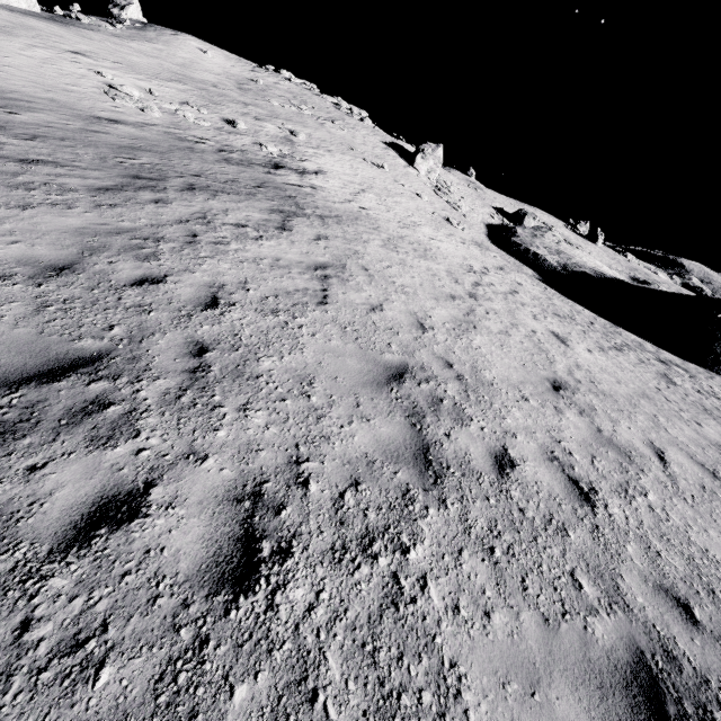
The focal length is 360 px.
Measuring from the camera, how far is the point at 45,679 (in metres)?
1.88

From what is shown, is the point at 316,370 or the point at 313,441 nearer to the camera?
the point at 313,441

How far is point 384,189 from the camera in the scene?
26391mm

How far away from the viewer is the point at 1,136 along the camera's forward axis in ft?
30.2

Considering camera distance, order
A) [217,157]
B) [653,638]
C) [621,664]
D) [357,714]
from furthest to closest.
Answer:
[217,157] → [653,638] → [621,664] → [357,714]

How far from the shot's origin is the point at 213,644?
7.13ft

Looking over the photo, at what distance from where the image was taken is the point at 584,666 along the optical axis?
8.89ft

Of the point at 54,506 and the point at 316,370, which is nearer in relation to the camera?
the point at 54,506

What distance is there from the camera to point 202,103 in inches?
906

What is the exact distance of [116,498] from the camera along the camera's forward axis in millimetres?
2758

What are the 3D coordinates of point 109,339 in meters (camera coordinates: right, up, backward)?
(-3.01, 0.25, -4.32)

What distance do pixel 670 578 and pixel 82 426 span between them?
599 centimetres

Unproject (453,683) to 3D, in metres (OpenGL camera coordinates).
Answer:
(0.61, -2.12, -2.37)

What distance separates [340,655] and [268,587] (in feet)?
2.08

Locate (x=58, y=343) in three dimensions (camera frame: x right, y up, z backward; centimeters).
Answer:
(-340, 20, -405)

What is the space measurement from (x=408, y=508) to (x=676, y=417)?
9.13 metres

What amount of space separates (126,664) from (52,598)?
62 centimetres

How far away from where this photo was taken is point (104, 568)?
7.73ft

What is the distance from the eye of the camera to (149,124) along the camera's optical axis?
1641 centimetres

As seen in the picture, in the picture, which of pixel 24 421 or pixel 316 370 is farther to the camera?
pixel 316 370

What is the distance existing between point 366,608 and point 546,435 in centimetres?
413

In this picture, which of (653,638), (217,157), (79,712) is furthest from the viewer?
(217,157)

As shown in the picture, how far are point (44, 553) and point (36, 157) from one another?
10.7 m
